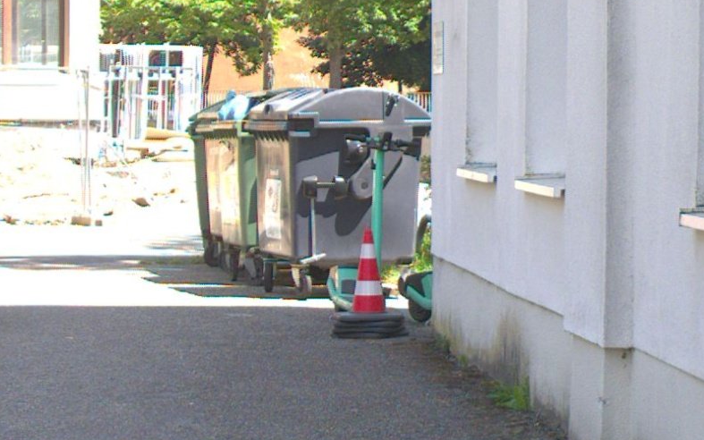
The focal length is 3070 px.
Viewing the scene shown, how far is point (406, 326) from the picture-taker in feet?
57.5

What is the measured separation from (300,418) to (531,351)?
1.35 meters

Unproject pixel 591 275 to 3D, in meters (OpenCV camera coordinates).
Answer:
(0.93, 0.22, 11.91)

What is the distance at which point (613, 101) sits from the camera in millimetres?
11465

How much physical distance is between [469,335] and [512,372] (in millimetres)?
1746

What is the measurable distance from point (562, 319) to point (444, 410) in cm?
86

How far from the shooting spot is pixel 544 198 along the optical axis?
13769 millimetres

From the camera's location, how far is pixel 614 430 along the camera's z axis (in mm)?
11482

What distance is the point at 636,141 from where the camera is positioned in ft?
36.7

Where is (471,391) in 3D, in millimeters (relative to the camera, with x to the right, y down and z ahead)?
(574, 815, 14687)

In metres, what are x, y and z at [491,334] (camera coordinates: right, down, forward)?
(0.72, 0.59, 15.88)

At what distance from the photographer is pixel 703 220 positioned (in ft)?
33.2

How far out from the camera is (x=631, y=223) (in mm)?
11176

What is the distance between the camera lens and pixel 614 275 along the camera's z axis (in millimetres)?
11447

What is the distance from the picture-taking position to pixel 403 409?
13982 millimetres
